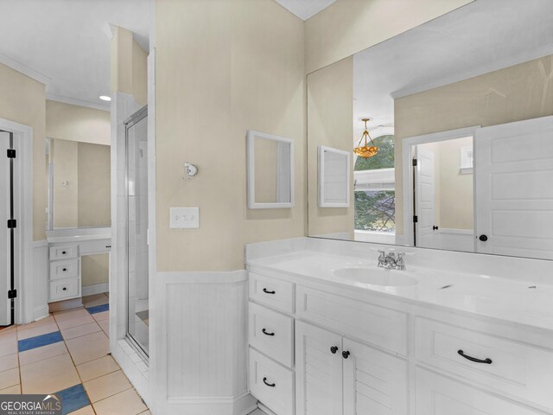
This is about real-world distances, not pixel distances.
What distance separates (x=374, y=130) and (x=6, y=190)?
3.60 meters

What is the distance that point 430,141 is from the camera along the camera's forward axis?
155 cm

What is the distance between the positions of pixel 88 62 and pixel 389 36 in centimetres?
290

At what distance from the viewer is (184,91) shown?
168cm

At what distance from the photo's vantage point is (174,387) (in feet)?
5.49

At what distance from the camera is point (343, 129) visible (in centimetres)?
201

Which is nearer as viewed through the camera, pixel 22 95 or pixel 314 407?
pixel 314 407

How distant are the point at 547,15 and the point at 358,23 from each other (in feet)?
3.07

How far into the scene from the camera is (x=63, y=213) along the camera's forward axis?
3637 millimetres

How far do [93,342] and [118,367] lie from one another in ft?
1.97

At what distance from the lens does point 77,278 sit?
3535 mm

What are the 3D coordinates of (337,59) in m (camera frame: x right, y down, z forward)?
(0.41, -1.00, 1.95)

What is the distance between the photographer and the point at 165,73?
1.70 metres

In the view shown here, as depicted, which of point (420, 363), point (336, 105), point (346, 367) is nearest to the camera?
point (420, 363)

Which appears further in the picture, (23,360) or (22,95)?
(22,95)

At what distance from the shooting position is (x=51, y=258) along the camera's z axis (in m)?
3.34

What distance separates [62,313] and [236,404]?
284cm

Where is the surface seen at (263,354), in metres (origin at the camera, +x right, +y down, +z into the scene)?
(-0.08, 0.83, 1.63)

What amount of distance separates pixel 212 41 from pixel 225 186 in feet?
2.76

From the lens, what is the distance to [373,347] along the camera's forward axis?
1.15m

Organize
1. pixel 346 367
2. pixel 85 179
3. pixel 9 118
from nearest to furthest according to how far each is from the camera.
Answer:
pixel 346 367 → pixel 9 118 → pixel 85 179

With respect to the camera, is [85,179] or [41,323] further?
[85,179]

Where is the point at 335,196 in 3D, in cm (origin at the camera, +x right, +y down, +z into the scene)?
(42, -8, 204)
